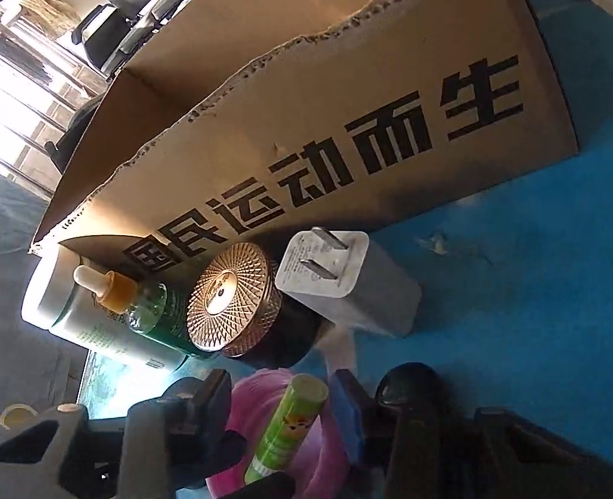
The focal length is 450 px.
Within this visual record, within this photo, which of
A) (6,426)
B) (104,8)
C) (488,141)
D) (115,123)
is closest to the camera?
(488,141)

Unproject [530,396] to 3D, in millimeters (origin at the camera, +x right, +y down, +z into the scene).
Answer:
(85, 54, 147)

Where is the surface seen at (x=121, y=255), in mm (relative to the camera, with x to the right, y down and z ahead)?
(-116, 3, 266)

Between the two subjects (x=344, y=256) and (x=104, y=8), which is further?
(x=104, y=8)

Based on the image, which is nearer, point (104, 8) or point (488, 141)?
point (488, 141)

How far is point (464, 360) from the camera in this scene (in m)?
0.173

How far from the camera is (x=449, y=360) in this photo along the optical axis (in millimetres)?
177

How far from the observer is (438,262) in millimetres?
204

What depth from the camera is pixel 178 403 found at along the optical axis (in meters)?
0.095

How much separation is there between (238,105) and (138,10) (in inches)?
72.86

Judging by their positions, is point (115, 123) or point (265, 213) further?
point (115, 123)

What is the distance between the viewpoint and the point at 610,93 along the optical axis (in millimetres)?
178

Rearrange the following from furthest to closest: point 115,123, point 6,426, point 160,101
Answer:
point 6,426
point 160,101
point 115,123

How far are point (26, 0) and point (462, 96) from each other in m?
2.299

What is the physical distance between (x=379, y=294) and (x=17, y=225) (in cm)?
150.3

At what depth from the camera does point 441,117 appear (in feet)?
0.548

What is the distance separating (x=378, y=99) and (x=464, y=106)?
0.111ft

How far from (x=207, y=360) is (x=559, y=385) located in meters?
0.209

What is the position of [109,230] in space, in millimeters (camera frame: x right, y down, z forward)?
(-113, -12, 242)

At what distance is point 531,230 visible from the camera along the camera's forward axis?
0.589ft

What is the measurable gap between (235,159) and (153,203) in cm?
5.7

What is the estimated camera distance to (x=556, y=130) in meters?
0.166

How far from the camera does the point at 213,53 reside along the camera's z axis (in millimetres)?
379
